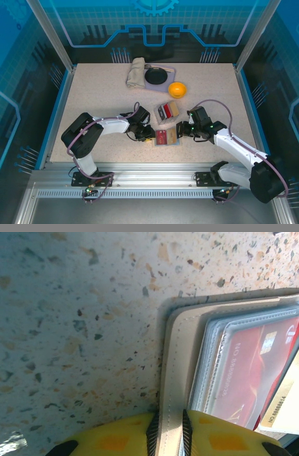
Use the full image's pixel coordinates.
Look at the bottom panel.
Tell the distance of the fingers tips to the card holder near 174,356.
3.5 cm
